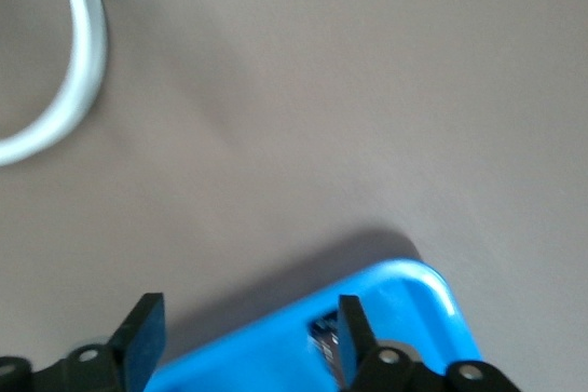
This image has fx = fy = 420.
how much further does the gripper need to advance to be level with the tray at (401, 299)
Use meters. Roughly is fine. Just the number.

0.14

teleop check: sideways distance from claw to the capacitor at (324, 339)? Use meters. Roughly is fine.

0.04 to the right

Is the tray at (401, 299) leftward or rightward of the gripper?

right

